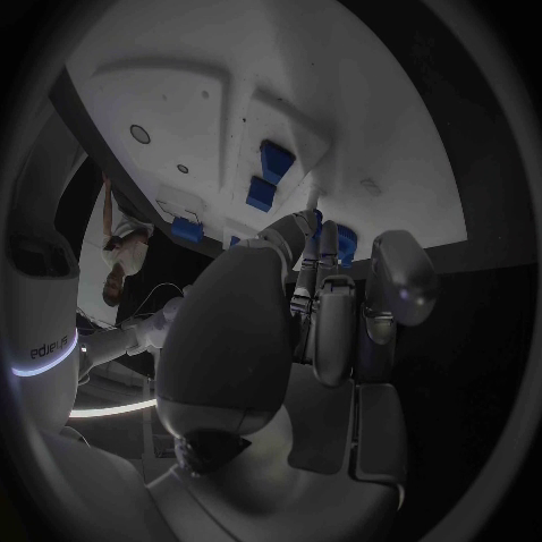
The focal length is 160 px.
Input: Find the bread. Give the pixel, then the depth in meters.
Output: I can't spot any bread.
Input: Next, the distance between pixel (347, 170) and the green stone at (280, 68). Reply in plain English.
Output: I don't see the green stone anywhere in the frame.
